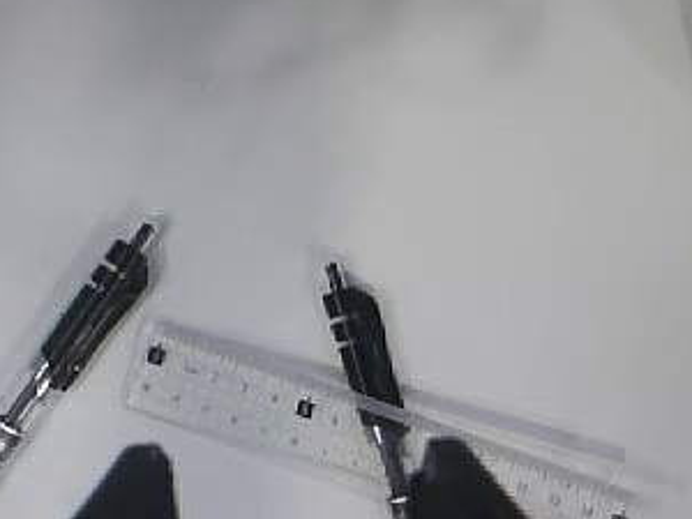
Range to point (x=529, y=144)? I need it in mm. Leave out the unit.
363

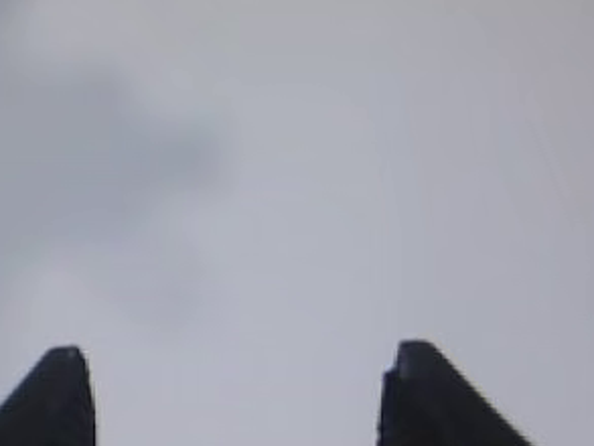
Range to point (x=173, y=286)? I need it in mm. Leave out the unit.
400

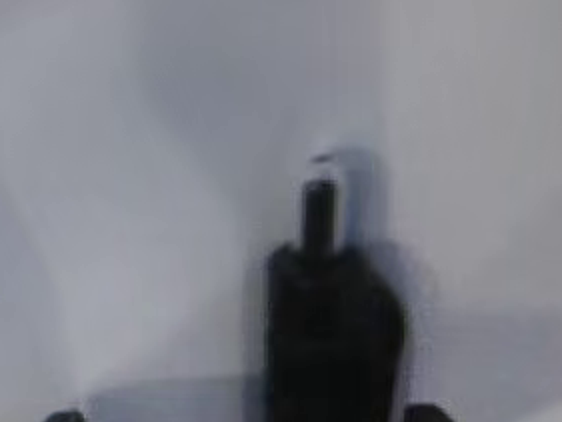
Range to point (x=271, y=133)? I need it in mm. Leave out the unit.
108

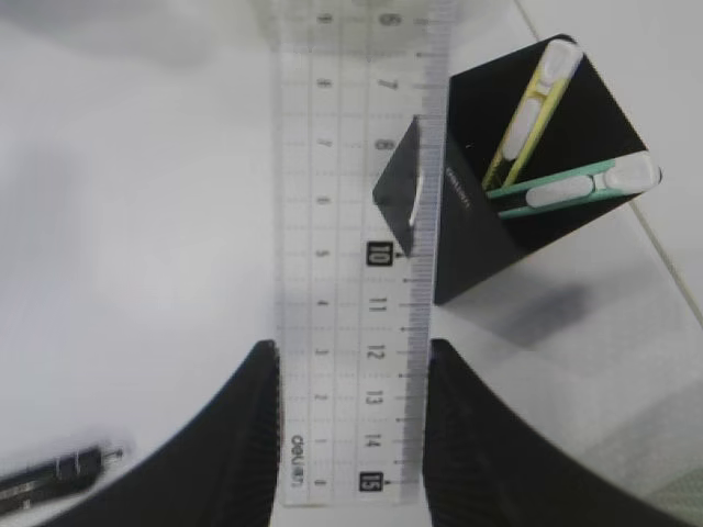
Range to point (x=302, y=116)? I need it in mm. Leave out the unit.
95

